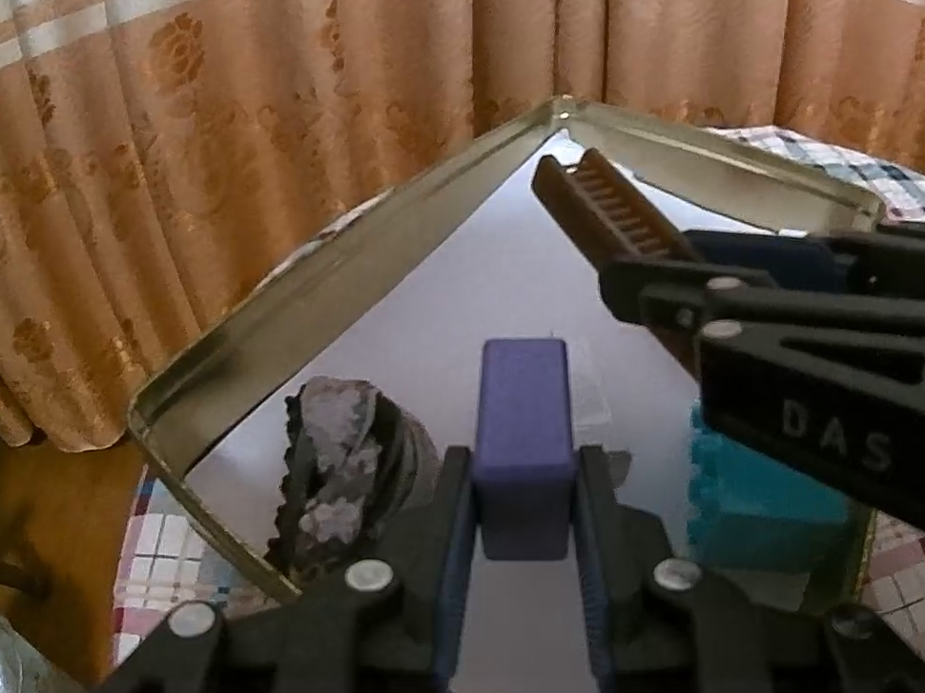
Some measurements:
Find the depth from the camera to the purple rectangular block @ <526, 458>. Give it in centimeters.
~10.6 cm.
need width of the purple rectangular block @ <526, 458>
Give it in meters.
~0.019 m.
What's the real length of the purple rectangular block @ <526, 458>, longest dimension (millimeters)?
~49 mm.
